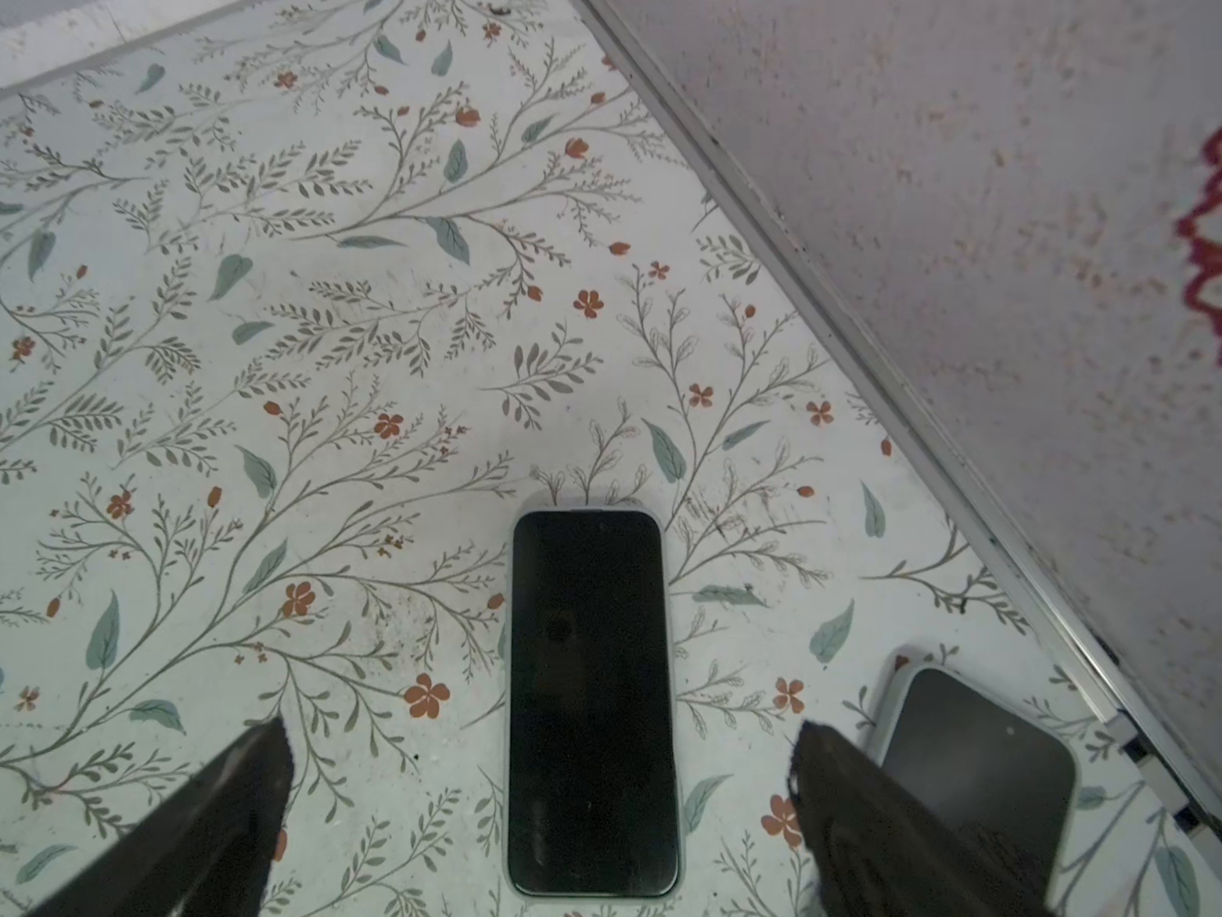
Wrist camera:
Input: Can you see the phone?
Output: yes
